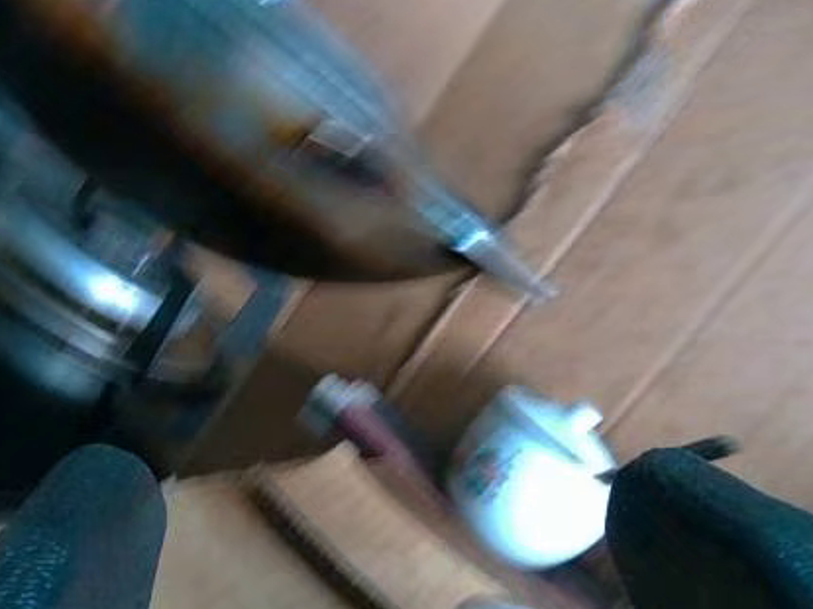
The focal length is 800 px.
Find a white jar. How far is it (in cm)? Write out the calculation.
Position in the image: (541, 472)
Endpoints: (510, 564), (551, 399)
Span in the image = √((551 − 510)² + (564 − 399)²) = 170 px
Physical span ≈ 11.7 cm
Distance = focal length × physical span / span in the image = 800 × 11.7 / 170 = 55.1 cm
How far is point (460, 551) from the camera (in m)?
0.49
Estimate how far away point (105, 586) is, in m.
0.08
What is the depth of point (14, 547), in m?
0.07
